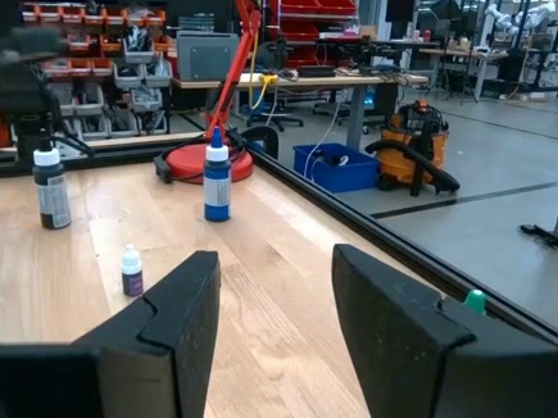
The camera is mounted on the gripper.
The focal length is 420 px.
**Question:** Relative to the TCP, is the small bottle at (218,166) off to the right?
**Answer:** no

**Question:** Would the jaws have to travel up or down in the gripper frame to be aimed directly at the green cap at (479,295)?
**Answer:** down

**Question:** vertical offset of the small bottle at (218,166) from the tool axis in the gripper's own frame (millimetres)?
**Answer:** down 98 millimetres

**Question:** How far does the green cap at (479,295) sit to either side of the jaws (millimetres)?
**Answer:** right 108 millimetres

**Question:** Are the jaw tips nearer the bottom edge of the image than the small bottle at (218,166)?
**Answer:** yes

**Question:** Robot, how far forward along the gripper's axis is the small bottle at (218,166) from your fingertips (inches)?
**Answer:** 15.5 inches

